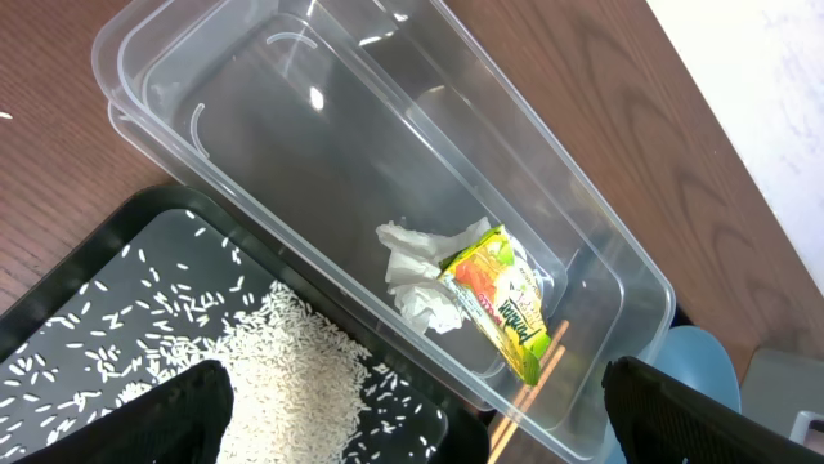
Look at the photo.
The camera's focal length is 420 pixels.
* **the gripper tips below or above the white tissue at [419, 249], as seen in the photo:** Below
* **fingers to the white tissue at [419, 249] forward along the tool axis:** 0.174 metres
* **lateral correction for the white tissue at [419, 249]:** Right: 0.003 metres
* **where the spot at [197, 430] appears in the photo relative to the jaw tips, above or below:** Below
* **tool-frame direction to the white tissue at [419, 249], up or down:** Down
